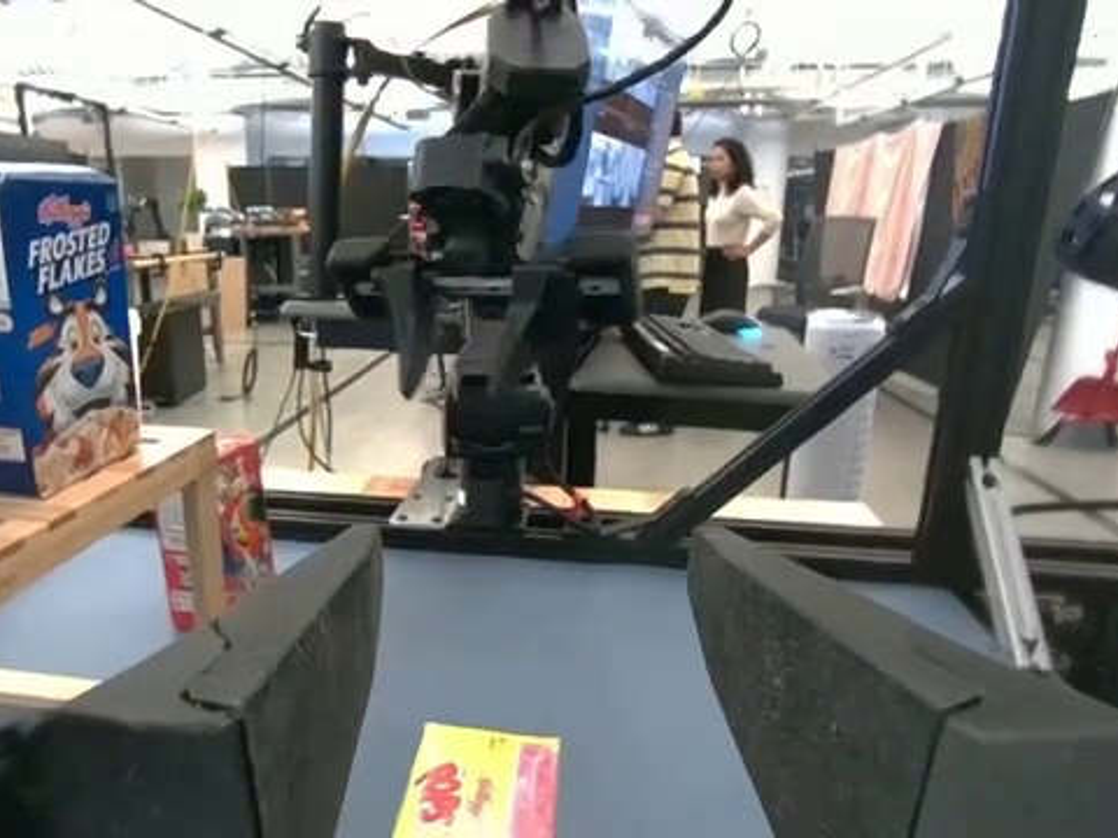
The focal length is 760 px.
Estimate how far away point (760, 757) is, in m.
0.086
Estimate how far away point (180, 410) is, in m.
3.825
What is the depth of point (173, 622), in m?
0.527
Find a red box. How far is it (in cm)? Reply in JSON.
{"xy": [238, 473], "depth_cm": 52.2}
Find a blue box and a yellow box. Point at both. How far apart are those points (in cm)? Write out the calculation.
Blue box: at (15, 222), depth: about 26.7 cm
Yellow box: at (480, 787), depth: about 20.1 cm
Offset across the image: about 23.7 cm
Depth offset = 26.7 - 20.1 = 6.6 cm
Distance = sqrt(offset across the image^2 + depth offset^2) = sqrt(23.7^2 + 6.6^2) = 24.6 cm
